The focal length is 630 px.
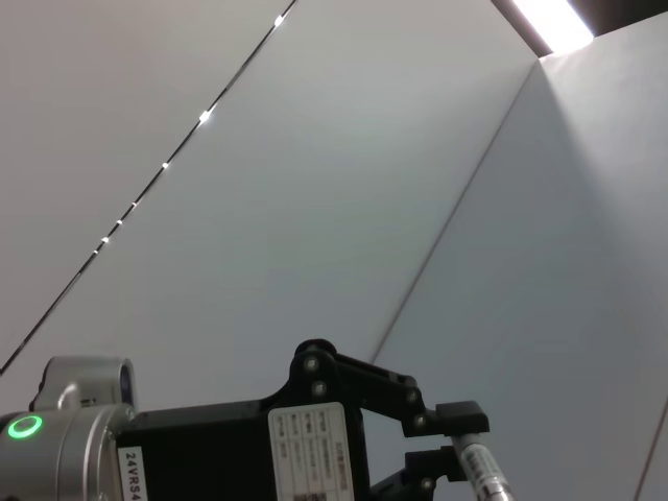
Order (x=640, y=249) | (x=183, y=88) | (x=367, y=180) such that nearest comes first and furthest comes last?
(x=640, y=249) < (x=183, y=88) < (x=367, y=180)

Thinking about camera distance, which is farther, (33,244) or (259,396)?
(259,396)

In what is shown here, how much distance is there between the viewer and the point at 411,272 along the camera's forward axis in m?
0.933

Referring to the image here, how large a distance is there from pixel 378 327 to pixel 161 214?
0.341 metres

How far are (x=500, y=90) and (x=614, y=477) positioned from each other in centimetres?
66.5

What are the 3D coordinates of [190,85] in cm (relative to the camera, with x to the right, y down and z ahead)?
(-18.3, -20.3, 77.2)

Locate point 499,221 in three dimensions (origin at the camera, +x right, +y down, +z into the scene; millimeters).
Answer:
(220, -42, 881)

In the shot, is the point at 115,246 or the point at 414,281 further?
the point at 414,281

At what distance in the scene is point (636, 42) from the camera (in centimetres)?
89.6

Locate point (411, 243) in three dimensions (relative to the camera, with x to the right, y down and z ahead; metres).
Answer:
(0.104, -0.012, 0.934)

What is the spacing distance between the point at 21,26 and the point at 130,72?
4.63 inches

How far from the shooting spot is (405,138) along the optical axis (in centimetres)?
93.2

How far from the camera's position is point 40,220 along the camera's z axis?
2.205 feet

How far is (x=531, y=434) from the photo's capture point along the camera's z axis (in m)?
0.627

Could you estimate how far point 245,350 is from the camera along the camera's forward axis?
79.5 centimetres

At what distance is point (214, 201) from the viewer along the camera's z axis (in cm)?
78.5

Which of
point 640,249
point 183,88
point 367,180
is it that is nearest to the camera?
point 640,249

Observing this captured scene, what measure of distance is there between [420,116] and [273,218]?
286 mm

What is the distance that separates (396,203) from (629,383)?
43.2cm

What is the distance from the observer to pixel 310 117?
85.5 cm

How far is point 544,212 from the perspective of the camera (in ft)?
2.695

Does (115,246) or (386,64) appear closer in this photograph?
(115,246)

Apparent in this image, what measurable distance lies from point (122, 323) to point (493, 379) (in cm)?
42.1
